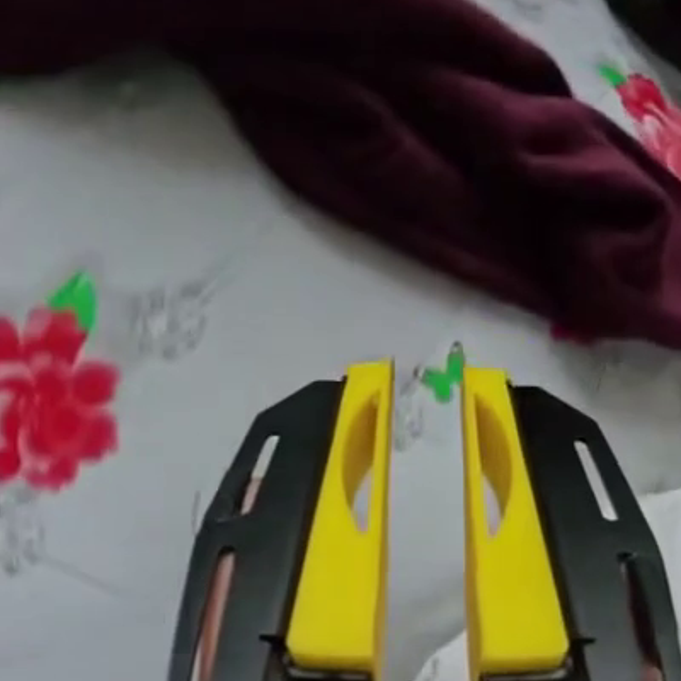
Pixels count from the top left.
Query: Find the distance between the burgundy long-sleeve garment near (x=348, y=85) and the camera. Reply in plain English.
Result: Roughly 27.1 centimetres from the viewpoint.
Query: Give the pixel coordinates of a flowered bed cover.
Result: (x=43, y=252)
